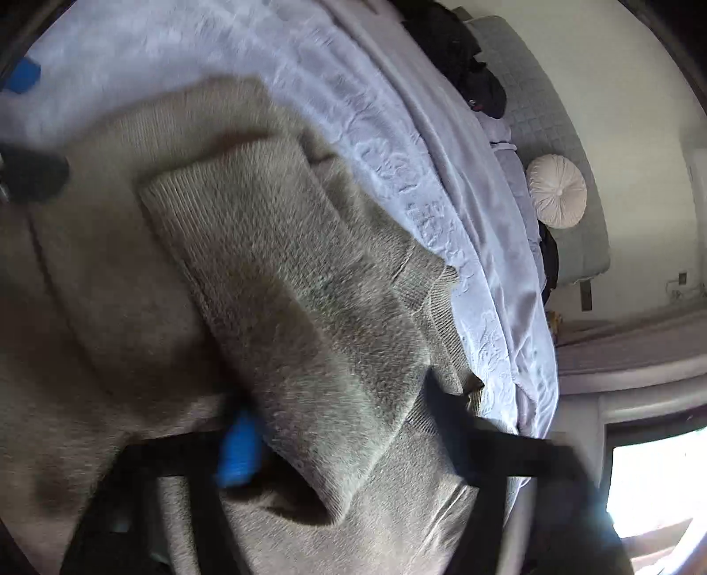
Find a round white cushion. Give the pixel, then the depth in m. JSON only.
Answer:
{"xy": [558, 191], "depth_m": 0.967}

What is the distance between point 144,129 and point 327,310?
0.141 meters

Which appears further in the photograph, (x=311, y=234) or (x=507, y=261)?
(x=507, y=261)

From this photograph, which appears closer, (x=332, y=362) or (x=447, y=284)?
(x=332, y=362)

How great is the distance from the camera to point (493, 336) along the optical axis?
1.140 feet

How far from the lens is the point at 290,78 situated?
17.7cm

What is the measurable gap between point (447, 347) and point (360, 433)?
152 millimetres

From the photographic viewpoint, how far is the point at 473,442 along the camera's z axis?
0.204 ft

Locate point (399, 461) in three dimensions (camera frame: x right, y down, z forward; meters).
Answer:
(0.040, 0.124, 0.184)

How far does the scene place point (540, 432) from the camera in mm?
612

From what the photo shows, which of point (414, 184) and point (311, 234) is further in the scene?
point (414, 184)

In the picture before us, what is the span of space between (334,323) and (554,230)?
61.41 inches

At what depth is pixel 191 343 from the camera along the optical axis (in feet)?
0.320

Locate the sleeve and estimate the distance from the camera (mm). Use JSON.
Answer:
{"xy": [283, 274], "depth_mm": 110}

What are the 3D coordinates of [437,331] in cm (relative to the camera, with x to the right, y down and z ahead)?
(7.3, 2.5, 21.6)

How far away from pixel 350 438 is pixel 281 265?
7.4cm

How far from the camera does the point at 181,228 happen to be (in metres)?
0.092

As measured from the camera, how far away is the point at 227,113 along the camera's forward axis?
4.79 inches

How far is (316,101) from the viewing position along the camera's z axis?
0.624 feet
